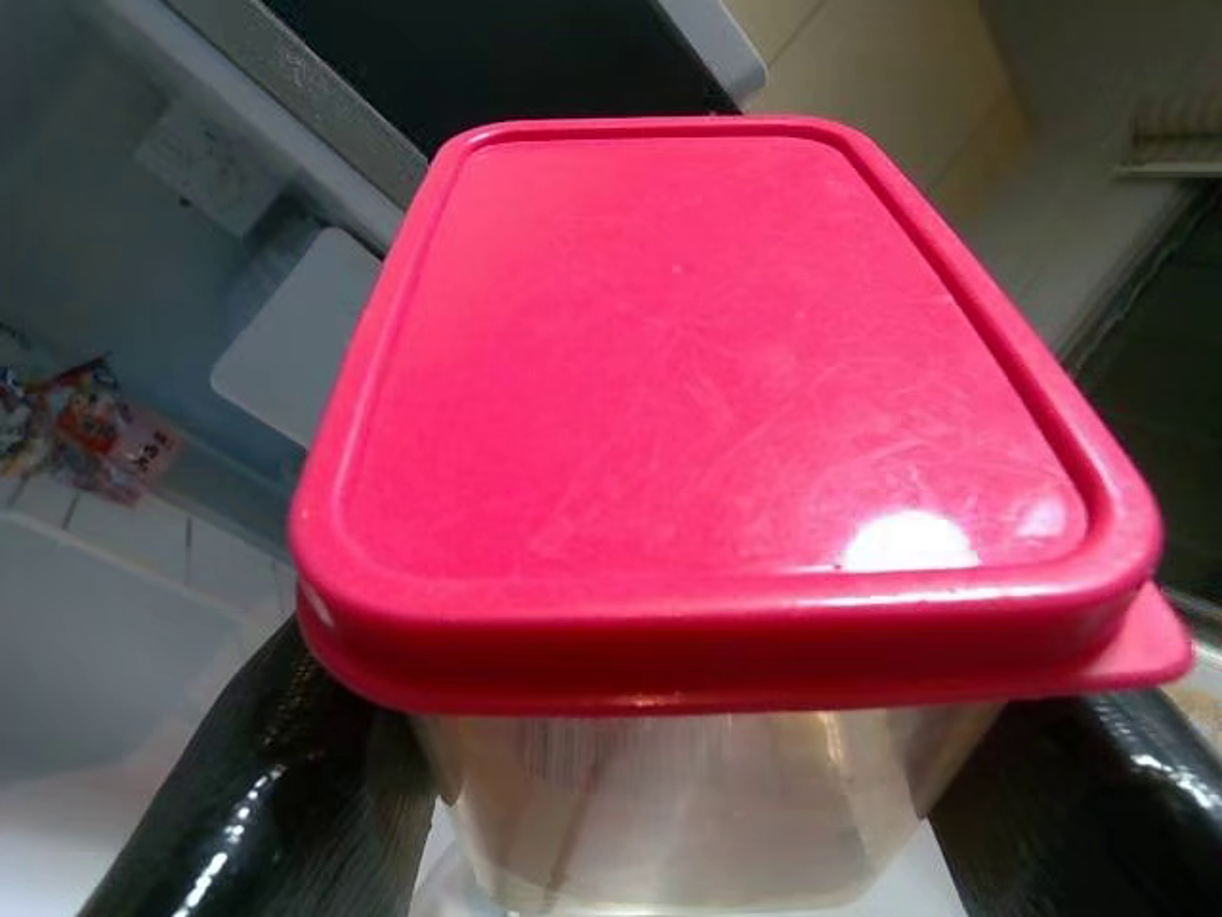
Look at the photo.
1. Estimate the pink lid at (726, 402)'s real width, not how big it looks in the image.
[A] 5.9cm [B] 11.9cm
[A]
